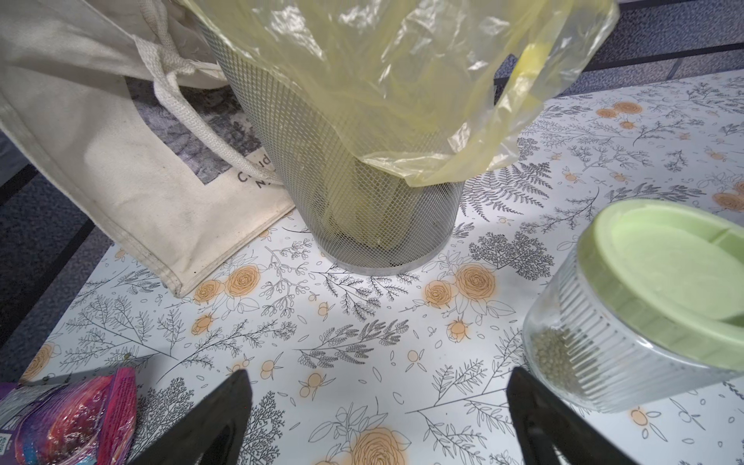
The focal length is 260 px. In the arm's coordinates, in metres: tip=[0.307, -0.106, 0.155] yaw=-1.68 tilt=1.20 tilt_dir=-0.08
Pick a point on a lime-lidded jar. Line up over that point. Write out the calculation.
Lime-lidded jar: at (634, 322)
Going straight down, the gripper lands at: (393, 432)
Offset right in the picture ≈ 0.109 m
Offset up in the picture ≈ 0.021 m
Picture right, in the arm's axes = (cos(yaw), sin(yaw)) = (cos(-1.68), sin(-1.68)) = (-0.109, -0.994)
Picture up, in the arm's axes = (-sin(yaw), cos(yaw)) = (0.994, -0.109)
Move = offset right × picture right + offset up × picture up = 0.109 × (-0.109, -0.994) + 0.021 × (0.994, -0.109) = (0.009, -0.111) m
Goal = tip + move = (0.307, -0.106) + (0.009, -0.111) = (0.316, -0.217) m
Distance to move = √(0.009² + (-0.111)²) = 0.111 m
Lined up to begin with (within 0.02 m)? 0.111 ≥ 0.02, so no
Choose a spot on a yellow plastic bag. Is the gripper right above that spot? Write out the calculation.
Yellow plastic bag: at (393, 65)
Going straight down, the gripper lands at: (393, 432)
Offset right in the picture ≈ 0.014 m
Offset up in the picture ≈ 0.091 m
Picture right, in the arm's axes = (cos(yaw), sin(yaw)) = (cos(-1.68), sin(-1.68)) = (-0.109, -0.994)
Picture up, in the arm's axes = (-sin(yaw), cos(yaw)) = (0.994, -0.109)
Move = offset right × picture right + offset up × picture up = 0.014 × (-0.109, -0.994) + 0.091 × (0.994, -0.109) = (0.089, -0.024) m
Goal = tip + move = (0.307, -0.106) + (0.089, -0.024) = (0.396, -0.130) m
Distance to move = √(0.089² + (-0.024)²) = 0.092 m
Lined up (within 0.02 m)? 0.092 ≥ 0.02, so no
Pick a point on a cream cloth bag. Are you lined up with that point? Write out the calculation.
Cream cloth bag: at (182, 221)
Going straight down, the gripper lands at: (393, 432)
Offset right in the picture ≈ -0.219 m
Offset up in the picture ≈ 0.172 m
Picture right, in the arm's axes = (cos(yaw), sin(yaw)) = (cos(-1.68), sin(-1.68)) = (-0.109, -0.994)
Picture up, in the arm's axes = (-sin(yaw), cos(yaw)) = (0.994, -0.109)
Move = offset right × picture right + offset up × picture up = -0.219 × (-0.109, -0.994) + 0.172 × (0.994, -0.109) = (0.195, 0.199) m
Goal = tip + move = (0.307, -0.106) + (0.195, 0.199) = (0.502, 0.093) m
Distance to move = √(0.195² + 0.199²) = 0.279 m
Lined up (within 0.02 m)? 0.279 ≥ 0.02, so no
